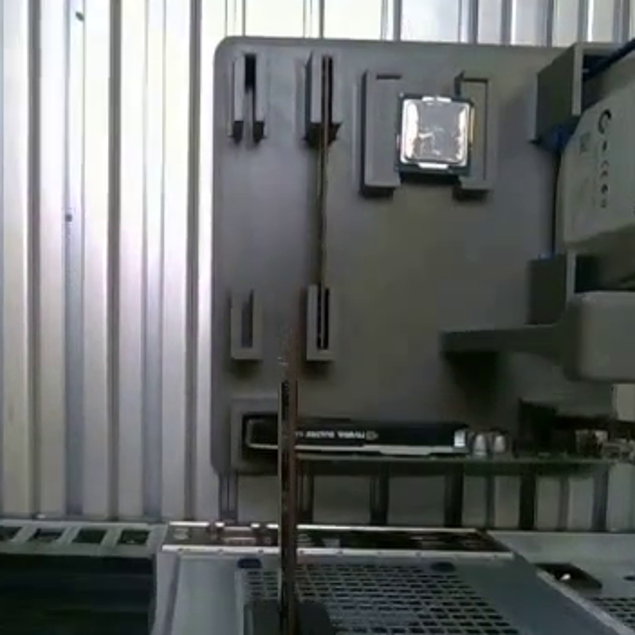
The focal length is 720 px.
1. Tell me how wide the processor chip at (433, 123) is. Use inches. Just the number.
1.3
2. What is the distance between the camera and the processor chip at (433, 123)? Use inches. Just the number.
13.3
